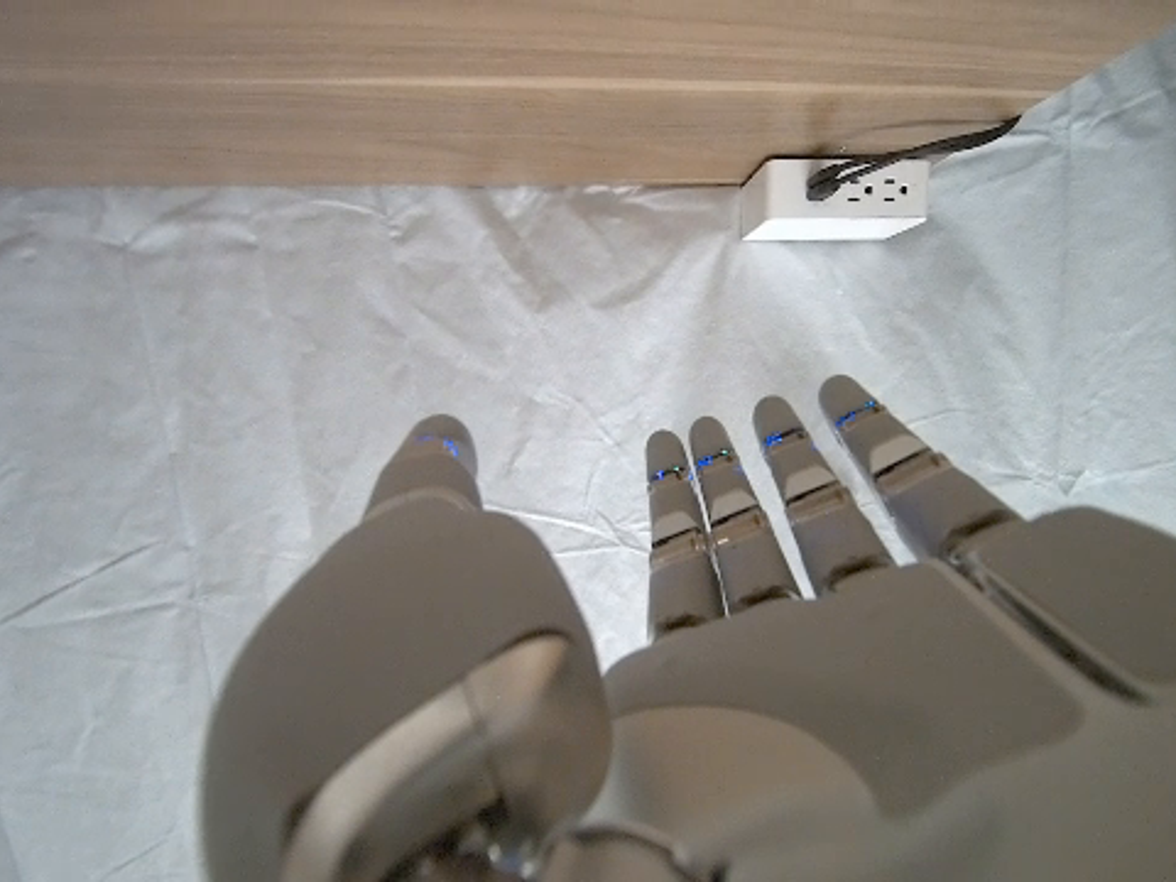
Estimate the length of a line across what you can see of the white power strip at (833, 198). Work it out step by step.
Real span: about 14.8 cm
Opposite edges: (741, 198), (924, 198)
Apparent span = 924 - 741 = 183 px
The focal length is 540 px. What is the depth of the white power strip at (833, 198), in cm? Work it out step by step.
Depth = focal length * real span / apparent span = 540 * 14.8 / 183 = 43.7 cm
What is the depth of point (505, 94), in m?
0.330
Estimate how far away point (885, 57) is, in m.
0.302
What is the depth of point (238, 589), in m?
0.505
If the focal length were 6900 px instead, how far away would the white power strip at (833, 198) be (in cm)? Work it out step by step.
Depth = focal length * real span / apparent span = 6900 * 14.8 / 183 = 558.0 cm
